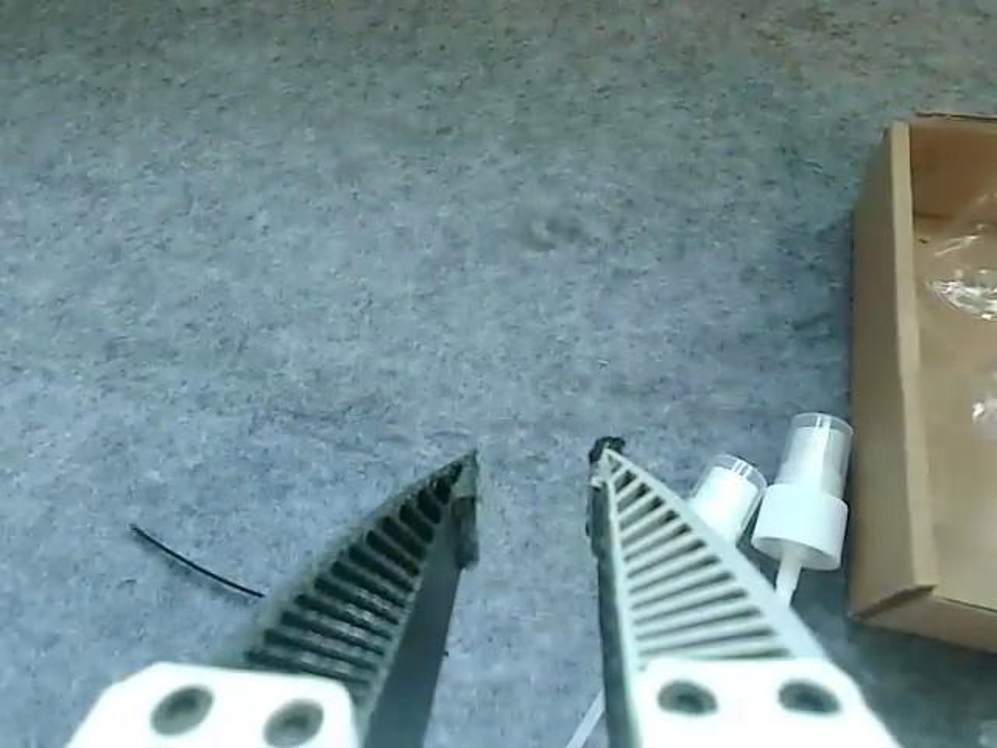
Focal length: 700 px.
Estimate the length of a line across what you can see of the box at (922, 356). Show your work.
Actual size ≈ 15.9 cm
Edge pixels: (922, 112), (922, 635)
Size in the image = 635 − 112 = 523 px
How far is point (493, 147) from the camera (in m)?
0.290
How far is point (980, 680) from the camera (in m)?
0.184
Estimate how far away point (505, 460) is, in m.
0.224
